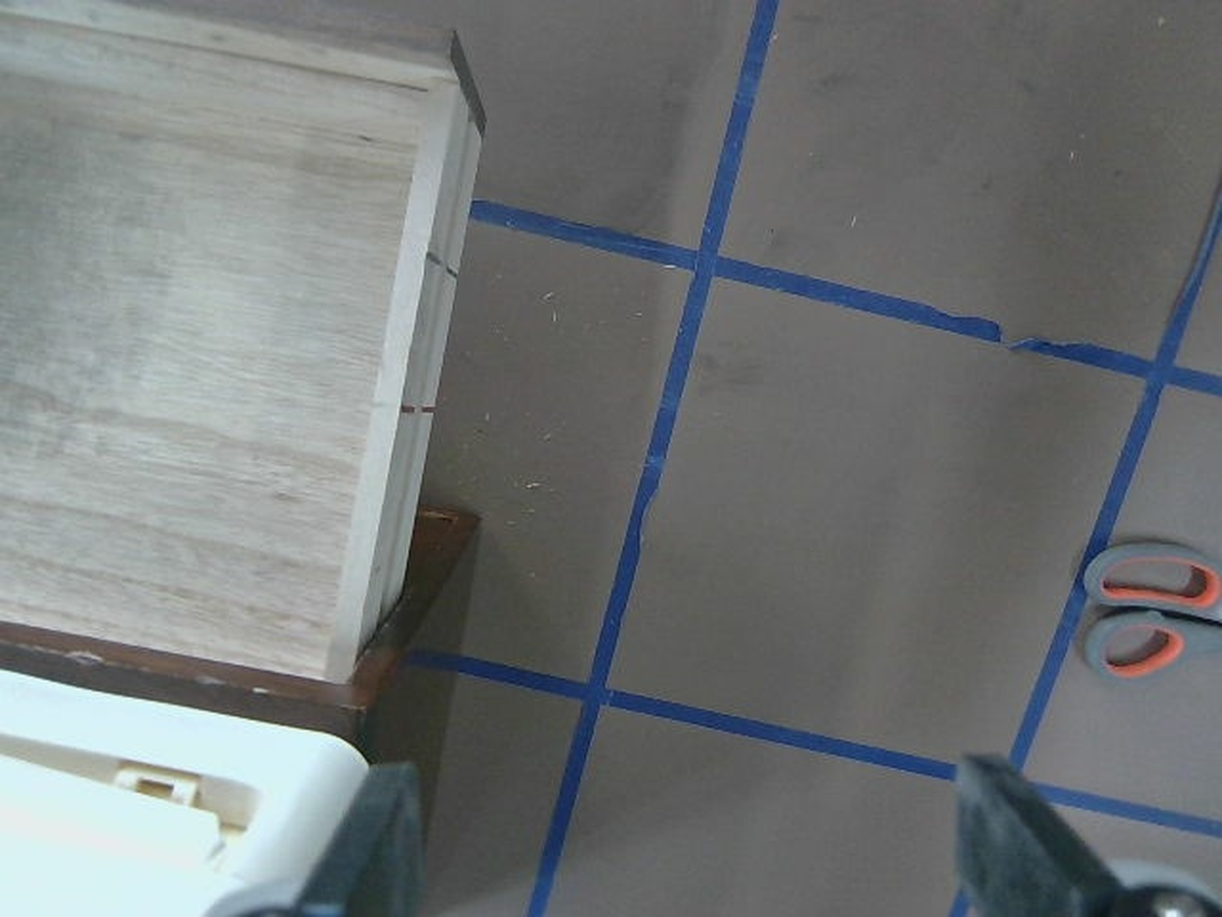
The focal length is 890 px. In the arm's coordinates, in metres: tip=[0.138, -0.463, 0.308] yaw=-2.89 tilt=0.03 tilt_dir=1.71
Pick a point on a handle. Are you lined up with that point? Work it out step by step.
Handle: pixel (1194, 600)
Going straight down, the gripper lands at: (644, 496)
Offset right in the image ≈ 0.289 m
Offset up in the image ≈ -0.063 m
Image right, in the arm's axes = (cos(yaw), sin(yaw)) = (cos(-2.89), sin(-2.89)) = (-0.969, -0.249)
Image up, in the arm's axes = (-sin(yaw), cos(yaw)) = (0.249, -0.969)
Move = offset right · image right + offset up · image up = 0.289 · (-0.969, -0.249) + (-0.063) · (0.249, -0.969) = (-0.296, -0.011) m
Goal = tip + move = (0.138, -0.463) + (-0.296, -0.011) = (-0.158, -0.474) m
Distance to move = √((-0.296)² + (-0.011)²) = 0.296 m
Lined up (within 0.02 m)? 0.296 ≥ 0.02, so no
